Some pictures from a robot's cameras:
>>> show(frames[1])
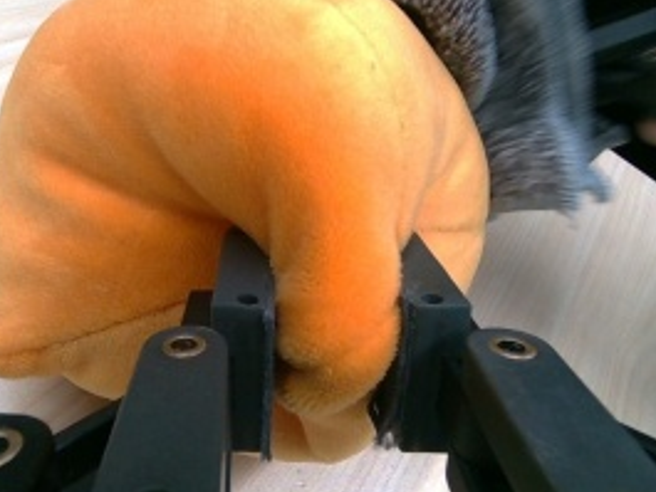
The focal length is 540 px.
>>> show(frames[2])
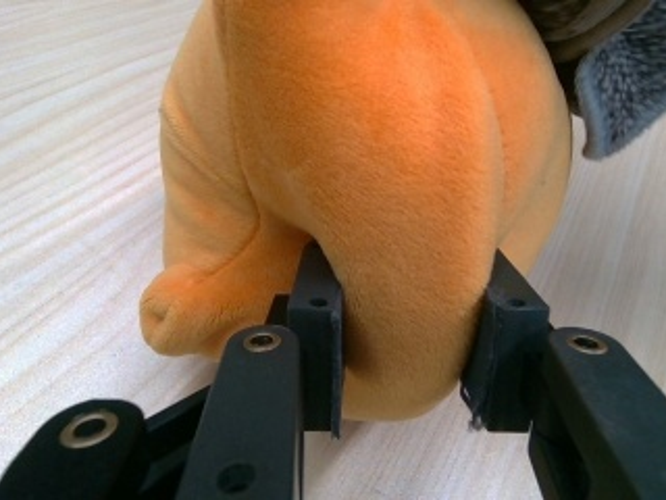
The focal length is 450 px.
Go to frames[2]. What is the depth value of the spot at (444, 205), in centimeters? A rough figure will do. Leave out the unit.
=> 8
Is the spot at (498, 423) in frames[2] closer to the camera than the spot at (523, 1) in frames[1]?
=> yep
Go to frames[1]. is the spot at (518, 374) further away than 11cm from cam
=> nope
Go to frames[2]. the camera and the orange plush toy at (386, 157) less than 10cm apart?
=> yep
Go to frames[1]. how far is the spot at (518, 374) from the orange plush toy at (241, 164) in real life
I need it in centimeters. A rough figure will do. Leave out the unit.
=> 5
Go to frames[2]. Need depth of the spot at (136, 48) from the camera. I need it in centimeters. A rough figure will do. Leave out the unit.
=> 25
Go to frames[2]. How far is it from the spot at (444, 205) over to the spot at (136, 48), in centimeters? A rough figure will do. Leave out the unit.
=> 24
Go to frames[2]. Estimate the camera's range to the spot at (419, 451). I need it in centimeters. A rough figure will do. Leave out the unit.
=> 14
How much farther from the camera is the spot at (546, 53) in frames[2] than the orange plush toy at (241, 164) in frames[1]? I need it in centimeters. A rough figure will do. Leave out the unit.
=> 4
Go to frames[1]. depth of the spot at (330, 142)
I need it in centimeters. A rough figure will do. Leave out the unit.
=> 7
